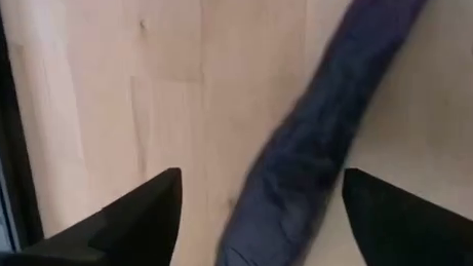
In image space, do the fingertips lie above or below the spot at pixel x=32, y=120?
below
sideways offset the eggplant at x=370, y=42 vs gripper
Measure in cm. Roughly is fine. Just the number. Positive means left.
-3
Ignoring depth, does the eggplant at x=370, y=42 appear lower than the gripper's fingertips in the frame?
no
